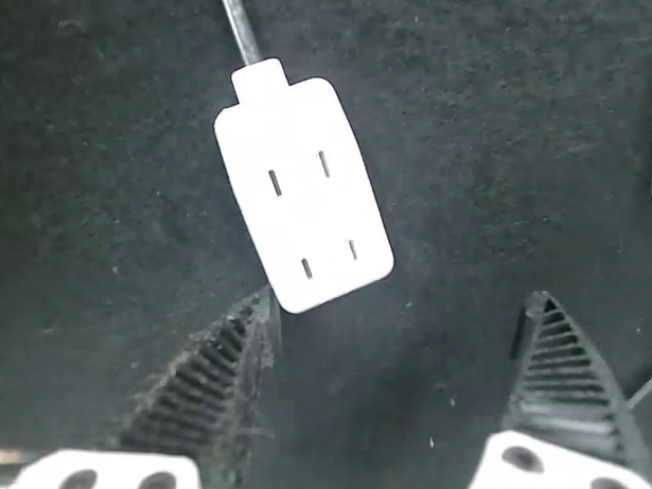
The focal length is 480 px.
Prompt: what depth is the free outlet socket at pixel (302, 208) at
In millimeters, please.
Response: The free outlet socket at pixel (302, 208) sits about 114 millimeters away.

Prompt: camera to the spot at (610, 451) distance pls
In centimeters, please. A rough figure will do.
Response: It's roughly 8 centimeters from the lens.

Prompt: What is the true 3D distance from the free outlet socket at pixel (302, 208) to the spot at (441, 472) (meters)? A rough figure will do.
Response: About 0.11 meters apart.

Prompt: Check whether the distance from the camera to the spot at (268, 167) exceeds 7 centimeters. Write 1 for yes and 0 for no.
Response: 1

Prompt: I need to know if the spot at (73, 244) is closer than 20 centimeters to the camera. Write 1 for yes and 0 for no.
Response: 1

